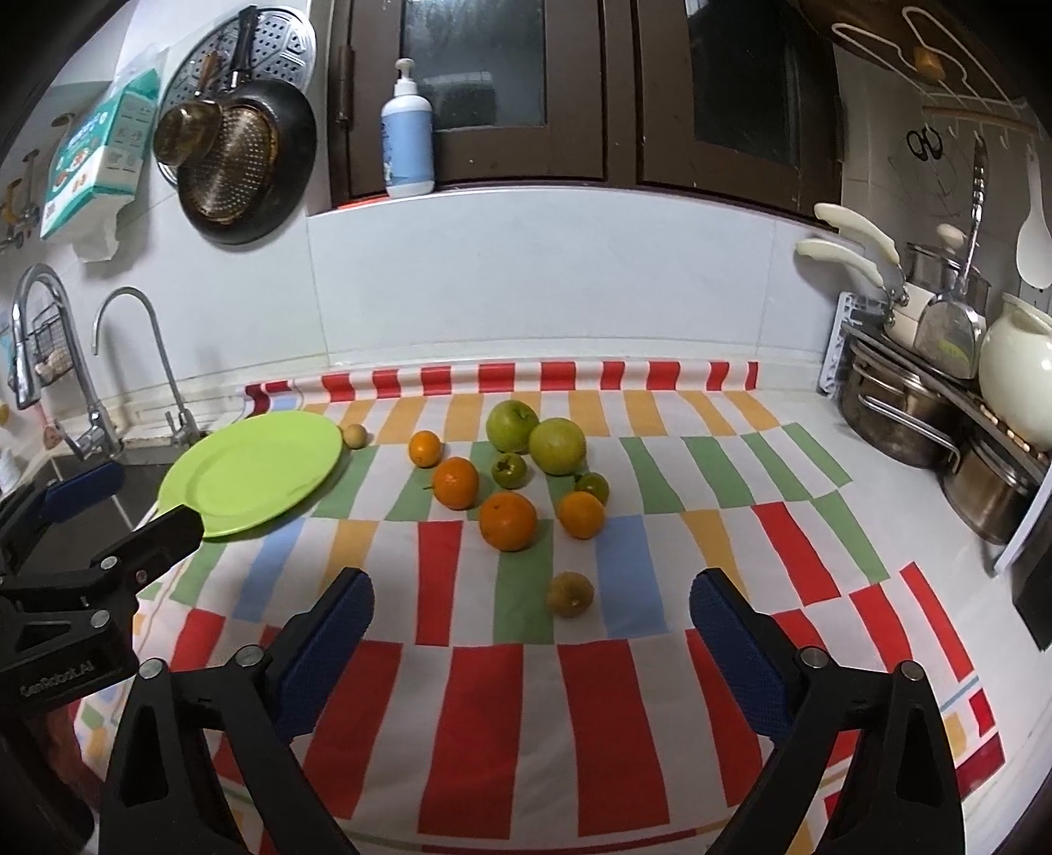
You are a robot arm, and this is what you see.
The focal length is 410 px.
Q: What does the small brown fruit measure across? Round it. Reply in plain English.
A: 3 centimeters wide.
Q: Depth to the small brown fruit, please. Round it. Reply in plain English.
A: That's 23 centimeters.
